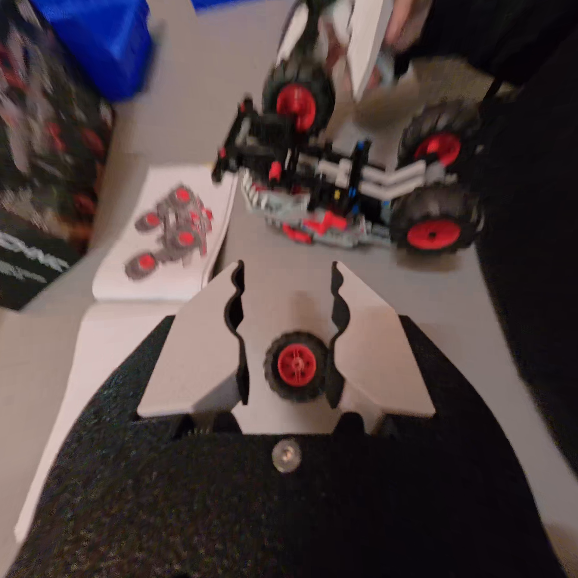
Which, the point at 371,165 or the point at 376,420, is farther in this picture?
the point at 371,165

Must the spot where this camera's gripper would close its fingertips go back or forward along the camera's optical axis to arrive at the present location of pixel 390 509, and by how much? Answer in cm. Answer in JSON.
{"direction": "back", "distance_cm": 11.0}

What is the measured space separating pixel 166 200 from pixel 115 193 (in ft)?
0.259

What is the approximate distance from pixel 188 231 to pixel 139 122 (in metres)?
0.234

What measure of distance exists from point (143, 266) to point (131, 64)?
35.8 centimetres

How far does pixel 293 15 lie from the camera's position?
0.219m

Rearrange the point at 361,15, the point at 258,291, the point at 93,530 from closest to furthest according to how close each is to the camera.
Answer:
1. the point at 93,530
2. the point at 361,15
3. the point at 258,291

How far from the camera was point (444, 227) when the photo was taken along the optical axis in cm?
15.7

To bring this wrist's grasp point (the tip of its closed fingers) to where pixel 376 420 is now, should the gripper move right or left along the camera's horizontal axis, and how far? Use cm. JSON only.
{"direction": "right", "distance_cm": 2.3}

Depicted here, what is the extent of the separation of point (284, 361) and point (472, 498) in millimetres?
156

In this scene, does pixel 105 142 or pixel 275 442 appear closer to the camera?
pixel 275 442

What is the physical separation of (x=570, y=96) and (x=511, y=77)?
0.142 meters

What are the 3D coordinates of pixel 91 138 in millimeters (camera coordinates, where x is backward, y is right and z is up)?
(-324, -263, 202)

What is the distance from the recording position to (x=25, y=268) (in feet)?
0.822

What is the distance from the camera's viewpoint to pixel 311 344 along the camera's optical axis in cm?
19.6

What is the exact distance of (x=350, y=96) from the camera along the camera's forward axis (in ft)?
1.083

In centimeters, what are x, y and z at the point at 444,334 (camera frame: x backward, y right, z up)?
(-20.8, 13.3, -3.9)

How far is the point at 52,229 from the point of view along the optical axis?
0.253 meters

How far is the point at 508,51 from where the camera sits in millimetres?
242

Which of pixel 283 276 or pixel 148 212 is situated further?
pixel 148 212

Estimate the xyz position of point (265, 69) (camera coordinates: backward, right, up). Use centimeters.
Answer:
(-37.7, -3.6, 34.2)

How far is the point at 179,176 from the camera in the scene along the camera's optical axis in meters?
0.317

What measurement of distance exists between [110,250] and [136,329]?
118mm

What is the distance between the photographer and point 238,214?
0.929 ft

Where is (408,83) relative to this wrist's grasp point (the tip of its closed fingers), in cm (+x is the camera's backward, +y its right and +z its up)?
(-17.3, 16.0, 26.2)

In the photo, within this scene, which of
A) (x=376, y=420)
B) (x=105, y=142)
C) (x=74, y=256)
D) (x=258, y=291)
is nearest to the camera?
(x=376, y=420)

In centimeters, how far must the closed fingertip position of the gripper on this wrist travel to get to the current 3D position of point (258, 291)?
9.9
